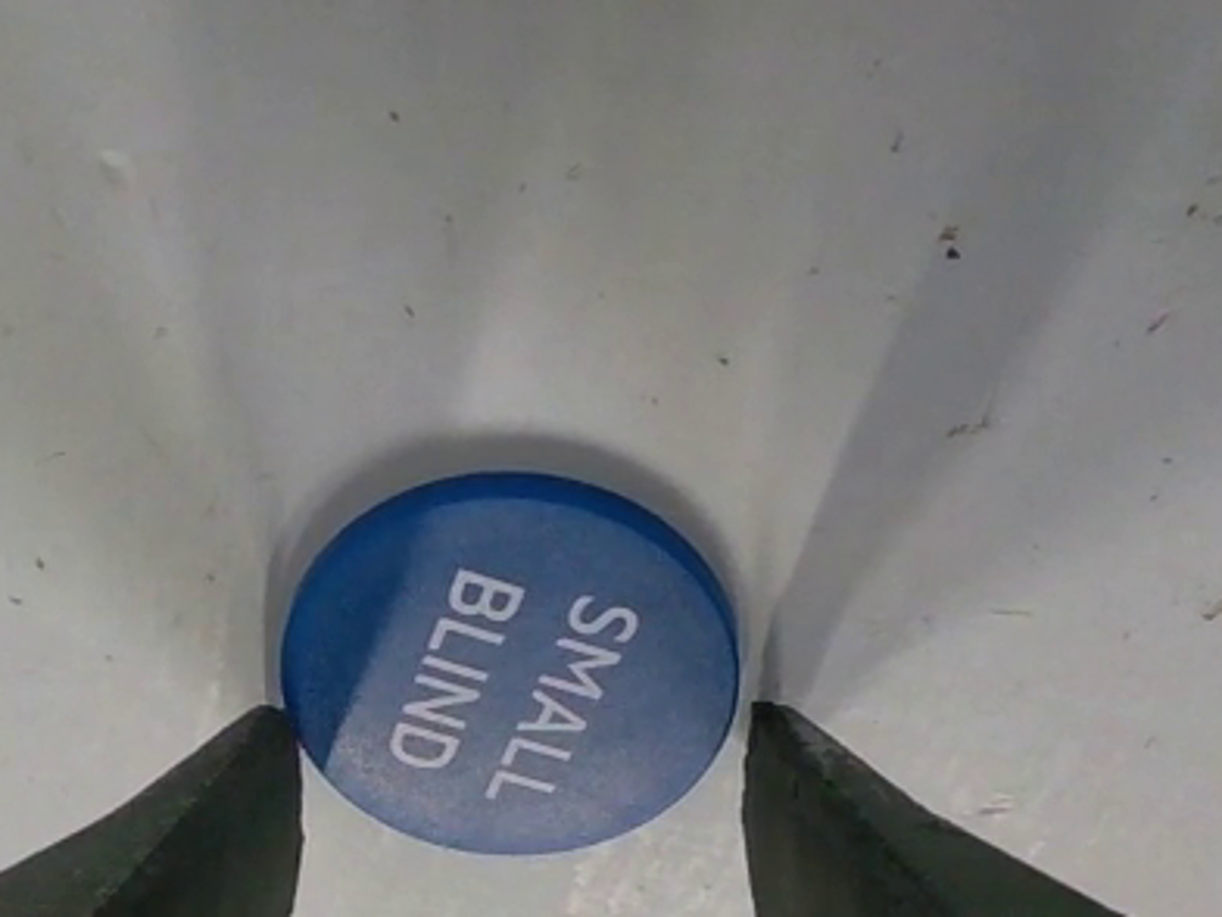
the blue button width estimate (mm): 48
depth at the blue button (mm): 140
